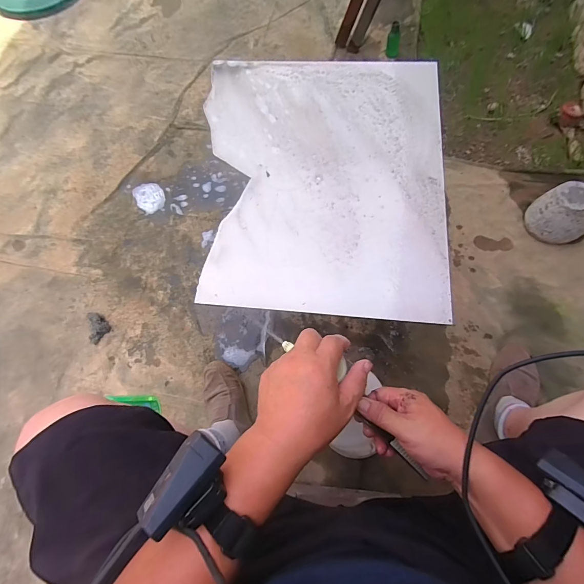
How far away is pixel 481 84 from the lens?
104.1cm

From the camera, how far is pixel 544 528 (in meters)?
0.28

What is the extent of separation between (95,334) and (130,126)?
693 millimetres

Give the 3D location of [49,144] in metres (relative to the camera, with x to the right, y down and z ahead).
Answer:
(-0.802, -0.489, 1.067)

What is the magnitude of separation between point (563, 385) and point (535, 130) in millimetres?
774

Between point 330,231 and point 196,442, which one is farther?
point 330,231

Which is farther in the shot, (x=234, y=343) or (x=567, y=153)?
(x=567, y=153)

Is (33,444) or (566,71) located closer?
(33,444)

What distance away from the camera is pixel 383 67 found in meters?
0.71

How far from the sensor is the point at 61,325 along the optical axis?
2.905 ft

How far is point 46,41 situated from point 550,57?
1777 millimetres

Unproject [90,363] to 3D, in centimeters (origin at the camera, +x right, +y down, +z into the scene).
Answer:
(-52.9, 18.7, 84.5)

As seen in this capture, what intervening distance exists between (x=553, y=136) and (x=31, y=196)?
1.60m

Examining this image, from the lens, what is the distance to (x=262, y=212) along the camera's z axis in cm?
60.2

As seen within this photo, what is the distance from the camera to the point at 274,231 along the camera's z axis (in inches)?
23.16

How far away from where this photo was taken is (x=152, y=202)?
977mm

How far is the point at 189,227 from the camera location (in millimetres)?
948

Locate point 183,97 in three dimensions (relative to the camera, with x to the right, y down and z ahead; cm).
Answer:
(-37.0, -66.3, 109.9)

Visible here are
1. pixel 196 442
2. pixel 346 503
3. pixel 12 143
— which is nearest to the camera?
pixel 196 442

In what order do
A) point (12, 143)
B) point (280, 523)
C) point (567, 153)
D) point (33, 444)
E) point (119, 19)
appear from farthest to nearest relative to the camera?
point (119, 19) → point (12, 143) → point (567, 153) → point (280, 523) → point (33, 444)

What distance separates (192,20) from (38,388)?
4.402 ft

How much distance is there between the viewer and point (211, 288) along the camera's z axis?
560 mm

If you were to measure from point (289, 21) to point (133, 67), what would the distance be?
1.952 feet
